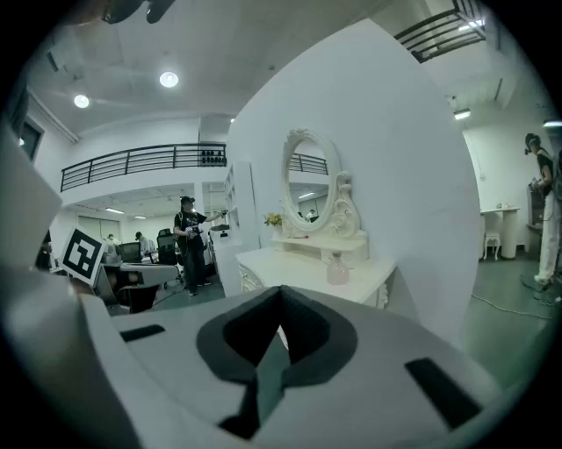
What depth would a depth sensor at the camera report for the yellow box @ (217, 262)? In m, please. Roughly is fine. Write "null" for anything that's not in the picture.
null

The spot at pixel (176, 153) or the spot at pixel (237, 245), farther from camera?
The spot at pixel (176, 153) is deeper.

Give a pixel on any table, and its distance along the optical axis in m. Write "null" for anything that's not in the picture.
(273, 262), 0.7 m

